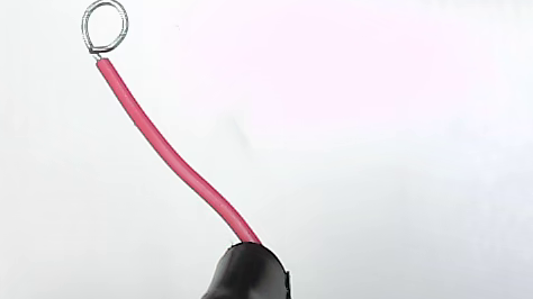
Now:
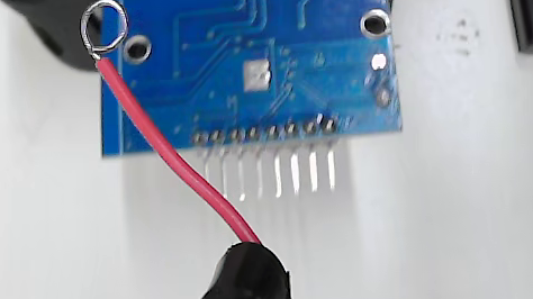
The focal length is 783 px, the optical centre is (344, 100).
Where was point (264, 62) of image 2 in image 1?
out of view
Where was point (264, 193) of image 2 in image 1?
out of view
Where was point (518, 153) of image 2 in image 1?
out of view
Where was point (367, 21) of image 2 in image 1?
out of view
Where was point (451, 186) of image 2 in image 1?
out of view
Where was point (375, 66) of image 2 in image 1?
out of view
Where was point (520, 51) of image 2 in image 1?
out of view
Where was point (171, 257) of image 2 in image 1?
out of view
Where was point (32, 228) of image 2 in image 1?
out of view
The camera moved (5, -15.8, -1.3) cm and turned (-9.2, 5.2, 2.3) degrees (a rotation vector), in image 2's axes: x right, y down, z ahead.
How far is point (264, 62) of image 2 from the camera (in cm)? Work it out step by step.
In image 1: out of view, so can't triangulate
Estimated depth ≈ 22.3 cm
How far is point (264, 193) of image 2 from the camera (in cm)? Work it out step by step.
In image 1: out of view, so can't triangulate
Estimated depth ≈ 29.5 cm
